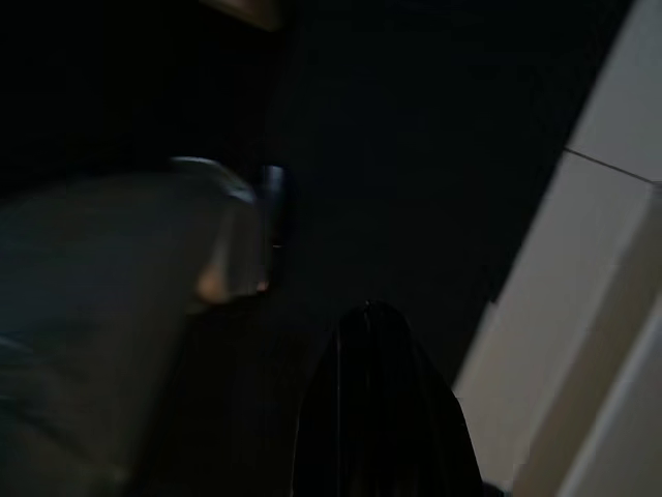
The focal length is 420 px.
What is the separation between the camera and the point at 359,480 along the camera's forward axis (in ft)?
0.212

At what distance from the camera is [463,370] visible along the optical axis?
2.158 ft

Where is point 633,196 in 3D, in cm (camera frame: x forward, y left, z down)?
(62.2, -45.1, -7.1)

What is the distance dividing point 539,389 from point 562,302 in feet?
0.461

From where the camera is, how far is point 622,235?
62.8 cm

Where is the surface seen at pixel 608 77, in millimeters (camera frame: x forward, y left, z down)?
(611, -406, -243)

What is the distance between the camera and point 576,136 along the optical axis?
0.621m

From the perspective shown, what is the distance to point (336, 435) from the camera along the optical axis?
7.0 centimetres

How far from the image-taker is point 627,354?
1.889 feet

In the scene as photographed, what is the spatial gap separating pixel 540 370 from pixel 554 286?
13.3 cm

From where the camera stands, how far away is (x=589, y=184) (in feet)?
2.058

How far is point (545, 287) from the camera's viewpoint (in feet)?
2.109

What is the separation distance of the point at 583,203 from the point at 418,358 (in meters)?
0.663

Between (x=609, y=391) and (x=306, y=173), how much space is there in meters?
0.529

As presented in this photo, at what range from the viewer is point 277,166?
622 mm

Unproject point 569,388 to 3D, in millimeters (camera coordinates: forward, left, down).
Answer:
(638, -364, 222)

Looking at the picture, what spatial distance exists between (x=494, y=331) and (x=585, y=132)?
0.329m

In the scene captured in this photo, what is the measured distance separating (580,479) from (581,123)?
0.512 m
